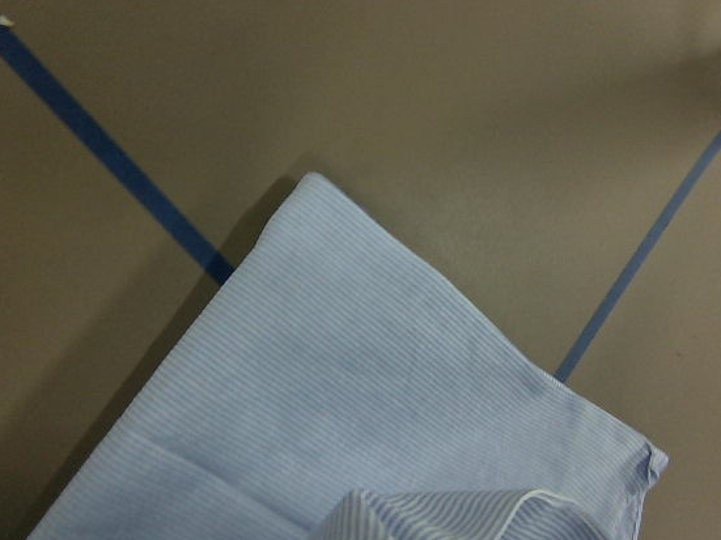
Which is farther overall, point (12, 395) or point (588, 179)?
point (588, 179)

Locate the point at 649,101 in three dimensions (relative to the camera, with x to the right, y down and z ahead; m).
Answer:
(0.195, -0.114, 0.410)

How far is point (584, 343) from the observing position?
14.72 inches

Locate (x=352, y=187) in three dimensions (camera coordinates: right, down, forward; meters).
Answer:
(-0.004, -0.041, 0.302)

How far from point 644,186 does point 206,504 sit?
332 mm

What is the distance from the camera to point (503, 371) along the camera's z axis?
34.2cm

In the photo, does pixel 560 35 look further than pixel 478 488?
Yes

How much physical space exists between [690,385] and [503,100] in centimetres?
23.8

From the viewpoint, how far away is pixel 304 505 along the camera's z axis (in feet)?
0.93

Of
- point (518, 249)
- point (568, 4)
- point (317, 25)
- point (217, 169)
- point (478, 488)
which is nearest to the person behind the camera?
point (217, 169)

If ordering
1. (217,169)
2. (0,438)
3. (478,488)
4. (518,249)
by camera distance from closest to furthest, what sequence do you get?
(0,438)
(217,169)
(478,488)
(518,249)

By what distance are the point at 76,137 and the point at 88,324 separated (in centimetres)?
7.7

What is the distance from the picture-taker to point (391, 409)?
303 millimetres

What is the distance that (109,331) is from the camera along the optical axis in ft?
0.82

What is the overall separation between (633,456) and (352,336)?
22.0 centimetres

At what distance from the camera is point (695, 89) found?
432mm

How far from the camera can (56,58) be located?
244mm

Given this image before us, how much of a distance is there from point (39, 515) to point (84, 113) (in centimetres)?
16.2

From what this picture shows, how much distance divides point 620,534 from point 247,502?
24.6 cm

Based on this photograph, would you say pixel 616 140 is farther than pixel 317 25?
Yes

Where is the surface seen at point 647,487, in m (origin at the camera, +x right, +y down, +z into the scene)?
(0.184, 0.139, 0.395)

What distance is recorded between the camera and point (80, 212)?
246 millimetres

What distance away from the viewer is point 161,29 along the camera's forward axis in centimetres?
26.3
